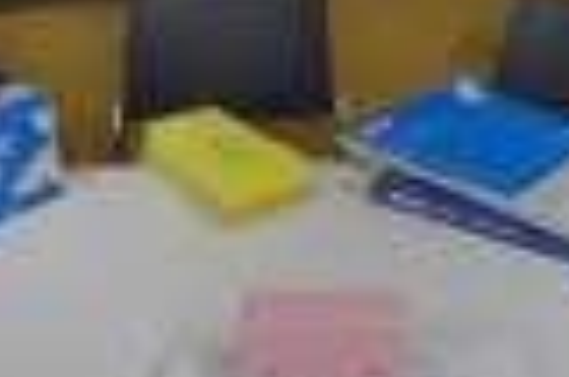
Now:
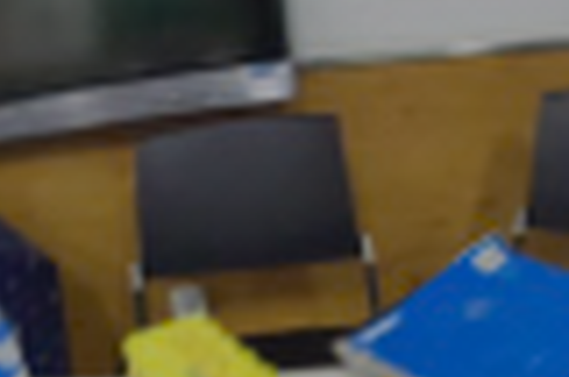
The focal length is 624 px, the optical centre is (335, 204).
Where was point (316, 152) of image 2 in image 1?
[303, 14]
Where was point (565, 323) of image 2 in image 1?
[535, 143]
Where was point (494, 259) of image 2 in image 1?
[473, 92]
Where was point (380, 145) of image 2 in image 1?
[358, 21]
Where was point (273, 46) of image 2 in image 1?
out of view
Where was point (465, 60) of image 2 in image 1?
out of view
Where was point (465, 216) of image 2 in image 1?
hidden
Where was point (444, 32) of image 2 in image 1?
out of view
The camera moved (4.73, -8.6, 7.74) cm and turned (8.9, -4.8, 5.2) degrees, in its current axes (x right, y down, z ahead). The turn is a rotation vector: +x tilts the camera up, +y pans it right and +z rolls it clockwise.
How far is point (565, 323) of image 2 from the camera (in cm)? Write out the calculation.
Same point in image 1: (535, 143)
Lens distortion: too large to triangulate
Depth by eye ~ 47.4 cm
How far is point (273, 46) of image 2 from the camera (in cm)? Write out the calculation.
Same point in image 1: out of view, so can't triangulate
Depth by eye ~ 128.3 cm
